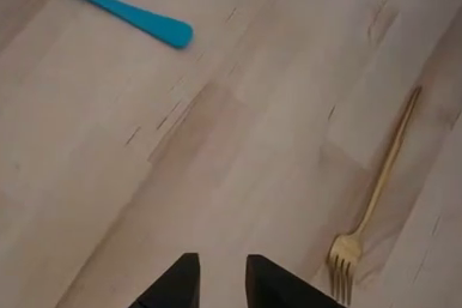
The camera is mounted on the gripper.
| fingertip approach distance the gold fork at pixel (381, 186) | 7.3 inches |
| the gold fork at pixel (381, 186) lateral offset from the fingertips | 5.2 inches to the right |
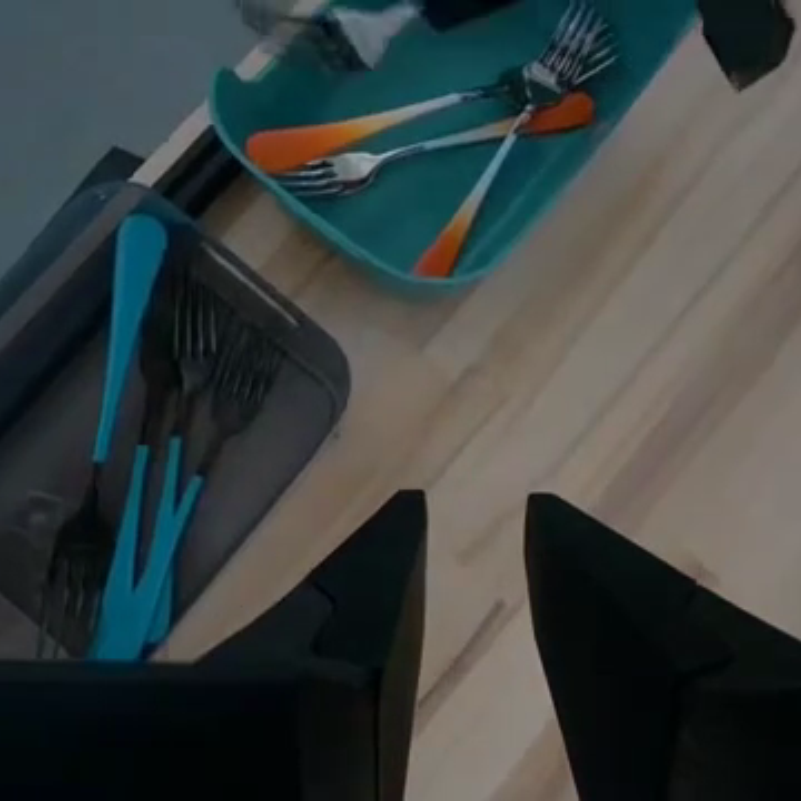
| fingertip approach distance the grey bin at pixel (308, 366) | 9.7 inches |
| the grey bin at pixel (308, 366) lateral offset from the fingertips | 2.7 inches to the left |
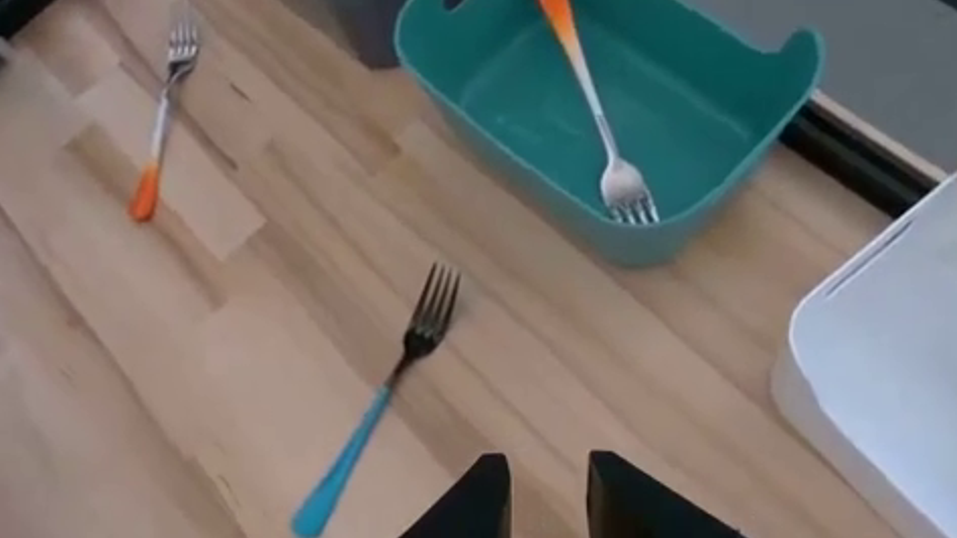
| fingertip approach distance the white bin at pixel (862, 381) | 8.5 inches |
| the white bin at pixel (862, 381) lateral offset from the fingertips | 7.1 inches to the right |
